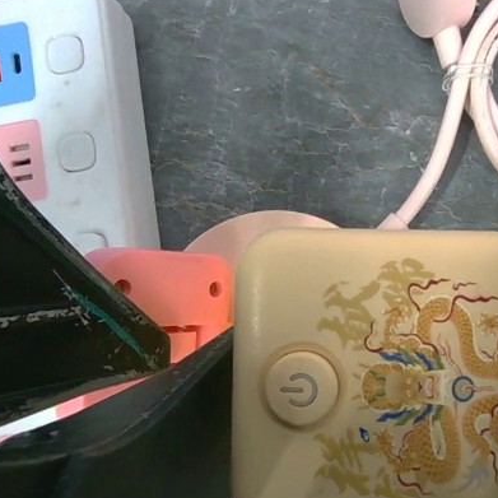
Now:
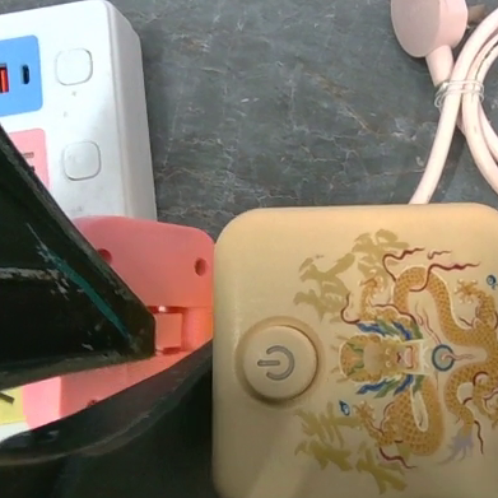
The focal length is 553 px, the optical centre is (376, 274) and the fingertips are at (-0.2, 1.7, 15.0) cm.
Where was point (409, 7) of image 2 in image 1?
out of view
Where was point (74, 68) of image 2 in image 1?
[65, 56]
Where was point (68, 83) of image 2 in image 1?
[59, 71]
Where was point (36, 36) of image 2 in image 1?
[25, 22]
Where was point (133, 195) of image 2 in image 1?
[130, 190]
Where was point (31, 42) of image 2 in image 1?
[21, 29]
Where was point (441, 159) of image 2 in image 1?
[445, 153]
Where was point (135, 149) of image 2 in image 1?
[130, 142]
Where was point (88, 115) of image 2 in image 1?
[81, 105]
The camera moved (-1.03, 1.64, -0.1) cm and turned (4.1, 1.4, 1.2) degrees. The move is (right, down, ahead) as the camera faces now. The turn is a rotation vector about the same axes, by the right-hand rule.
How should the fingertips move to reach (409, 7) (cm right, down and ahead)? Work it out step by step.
Match in image 1: out of view, so can't triangulate
Depth ≈ 23.7 cm
Right of the camera ≈ 1.4 cm
Down from the camera ≈ -11.6 cm
Offset = (right, down, depth) - fingertips = (1.4, -11.6, 23.7) - (-0.2, 1.7, 15.0) = (1.6, -13.3, 8.7) cm
If I closed now, would that point be between the fingertips? no
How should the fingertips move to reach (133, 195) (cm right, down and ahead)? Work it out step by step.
Match in image 1: (130, 190)
Lens distortion: small
Corrected for the turn = (130, 190) rotated by (-4.1, -1.4, -1.2) degrees = (114, 235)
Shift in y = 235 - 195 = 40 px
Pixels from centre = 235 - 274 = -39 px
Depth = (focal length × move down - pixels from centre × move ahead) / shift = (553 × 1.64 - (-39) × (-0.1)) / 40 = (906.92 - 3.9) / 40 = 903.02 / 40 = 22.6 cm
Right of the camera = (x - centre x) × depth / focal length = (133 - 376) × 22.6 / 553 = -9.9 cm
Down from the camera = (y - centre y) × depth / focal length = (195 - 274) × 22.6 / 553 = -3.2 cm
Offset = (right, down, depth) - fingertips = (-9.9, -3.2, 22.6) - (-0.2, 1.7, 15.0) = (-9.7, -4.9, 7.6) cm
If I closed now, would that point be between the fingertips? no
